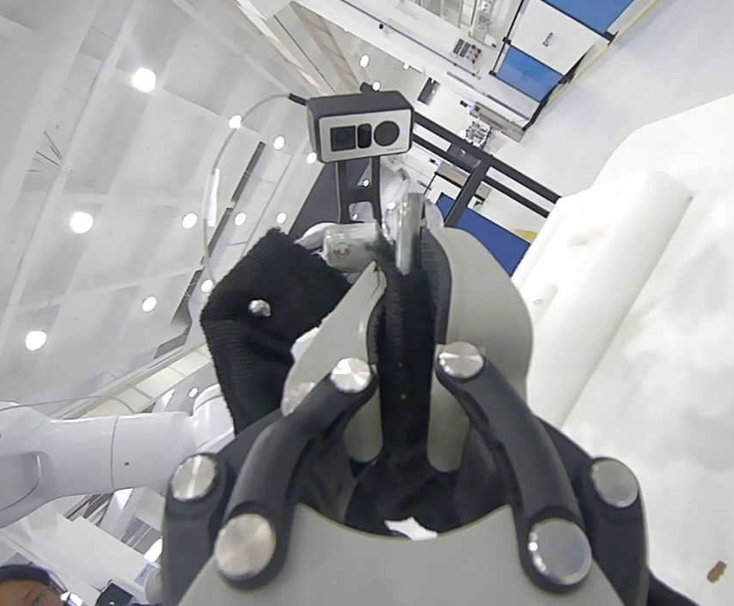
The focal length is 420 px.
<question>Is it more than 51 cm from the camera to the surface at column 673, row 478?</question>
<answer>no</answer>
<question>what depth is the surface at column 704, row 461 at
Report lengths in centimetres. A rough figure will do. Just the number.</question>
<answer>19</answer>
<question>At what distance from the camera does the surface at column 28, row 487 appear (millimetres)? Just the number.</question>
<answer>510</answer>
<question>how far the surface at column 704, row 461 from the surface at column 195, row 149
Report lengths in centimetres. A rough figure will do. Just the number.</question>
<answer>531</answer>
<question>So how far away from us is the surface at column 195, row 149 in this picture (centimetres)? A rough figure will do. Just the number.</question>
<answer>473</answer>
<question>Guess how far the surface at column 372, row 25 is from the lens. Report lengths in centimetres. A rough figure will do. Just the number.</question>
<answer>353</answer>
